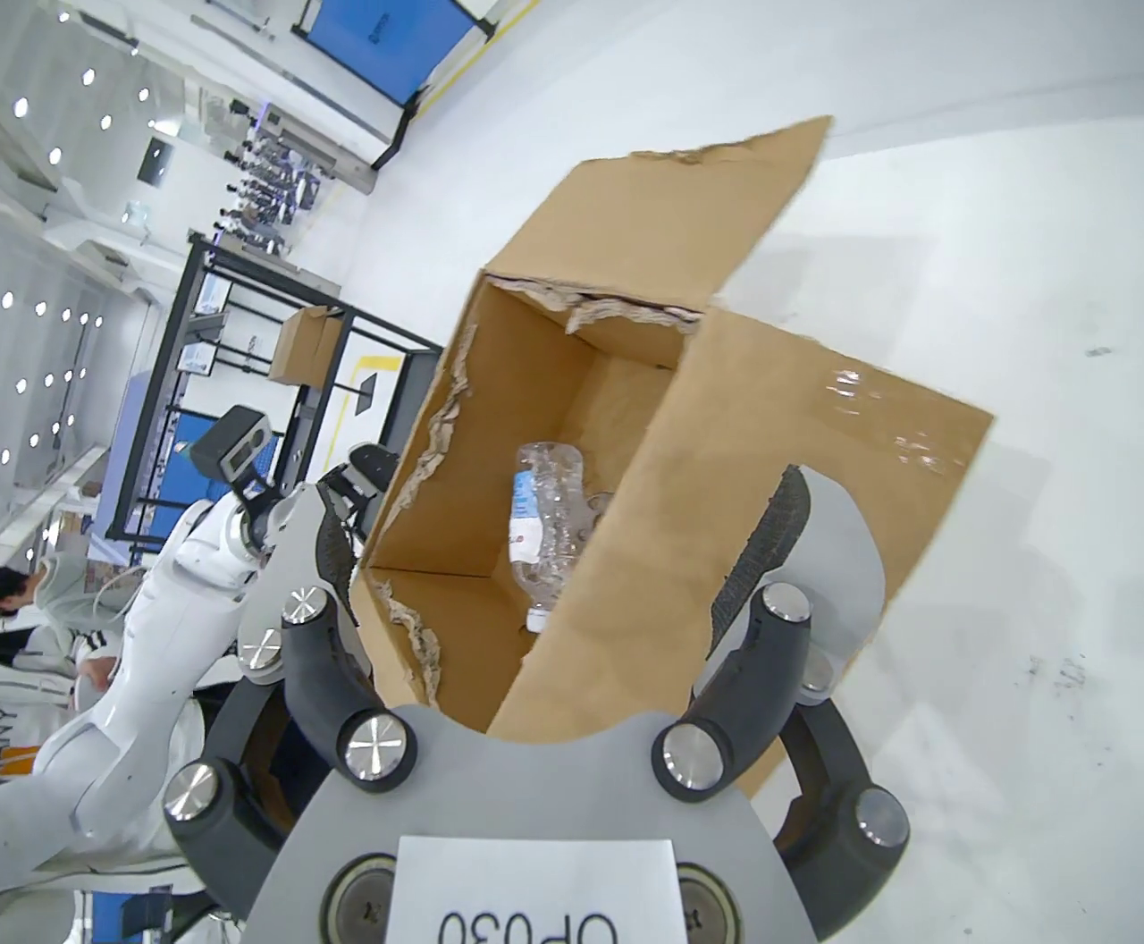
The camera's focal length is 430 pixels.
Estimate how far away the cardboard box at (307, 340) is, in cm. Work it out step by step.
Real size ≈ 22.7 cm
Endpoints: (295, 385), (317, 306)
Apparent size = √((317 - 295)² + (385 - 306)²) = 82 px
Distance from the camera = focal length × real size / apparent size = 430 × 22.7 / 82 = 119.0 cm
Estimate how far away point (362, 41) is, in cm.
295.2
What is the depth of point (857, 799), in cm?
6.0
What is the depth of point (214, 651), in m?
0.459
